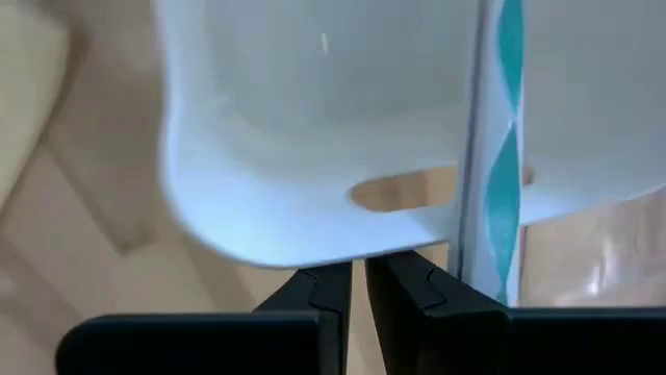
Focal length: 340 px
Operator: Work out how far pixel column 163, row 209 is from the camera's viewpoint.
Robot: The depth is 6 inches.
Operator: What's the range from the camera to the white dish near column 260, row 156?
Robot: 6 inches, roughly.
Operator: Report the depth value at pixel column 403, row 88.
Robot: Approximately 6 inches.
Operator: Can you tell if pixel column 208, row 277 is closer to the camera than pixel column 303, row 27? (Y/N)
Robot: N
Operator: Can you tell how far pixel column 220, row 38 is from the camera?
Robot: About 5 inches from the camera.
